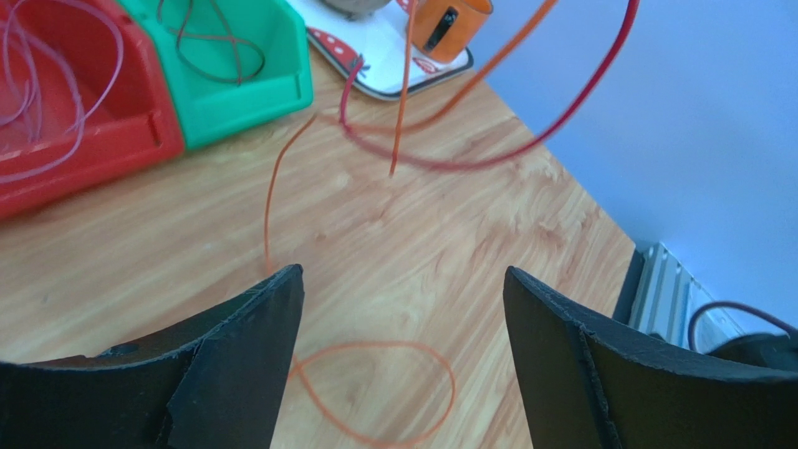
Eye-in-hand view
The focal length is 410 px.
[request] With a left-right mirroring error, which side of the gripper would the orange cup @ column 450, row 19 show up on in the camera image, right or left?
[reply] Left
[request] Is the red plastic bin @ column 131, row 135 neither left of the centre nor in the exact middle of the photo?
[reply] No
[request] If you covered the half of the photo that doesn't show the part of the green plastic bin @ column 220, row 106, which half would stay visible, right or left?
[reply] Left
